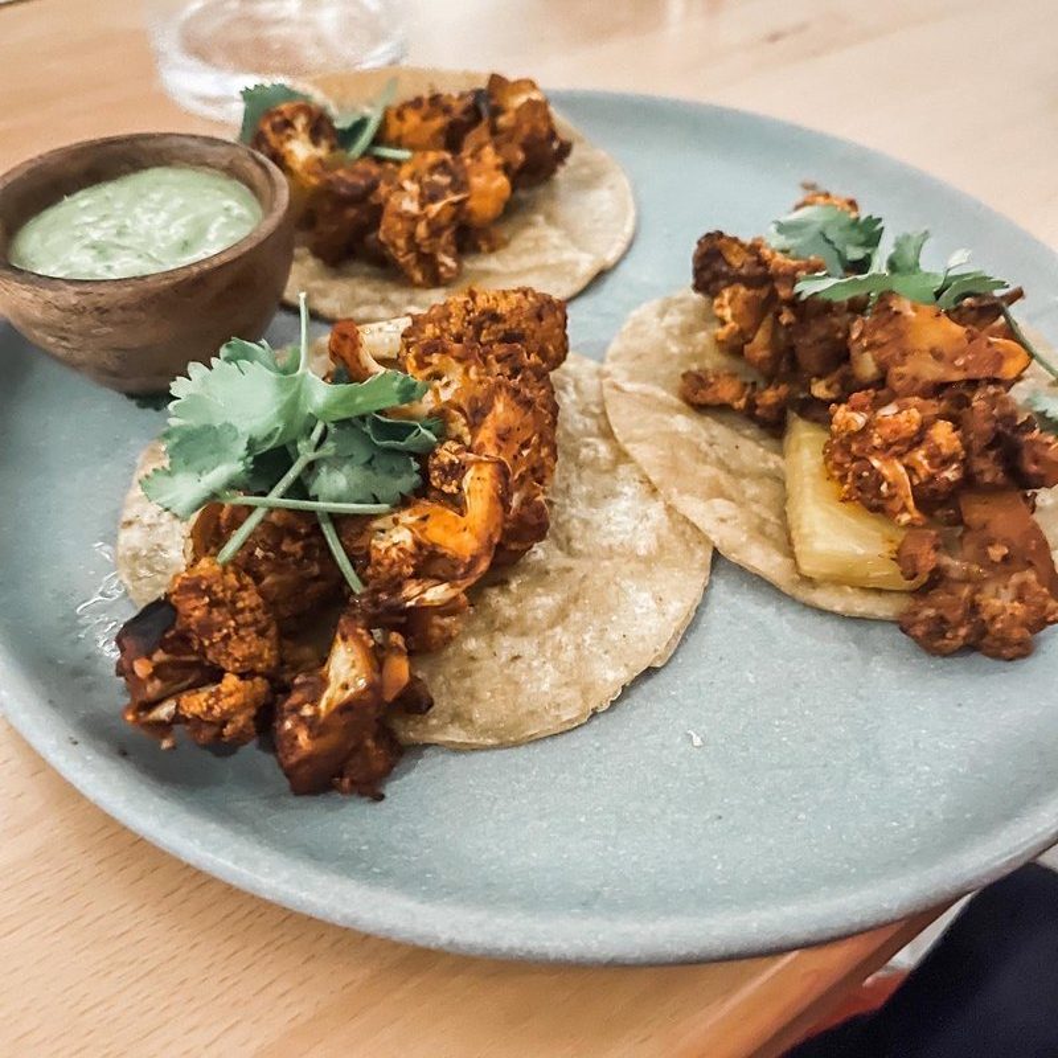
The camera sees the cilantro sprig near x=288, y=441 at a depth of 33.9 cm.
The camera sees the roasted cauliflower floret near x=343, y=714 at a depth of 31.7 cm.
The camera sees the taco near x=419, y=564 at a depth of 34.0 cm.
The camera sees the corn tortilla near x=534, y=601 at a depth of 37.1 cm.
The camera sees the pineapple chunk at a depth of 37.7 cm.
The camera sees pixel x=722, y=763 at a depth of 34.0 cm.
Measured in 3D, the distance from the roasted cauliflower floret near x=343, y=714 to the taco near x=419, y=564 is 4.0 cm.
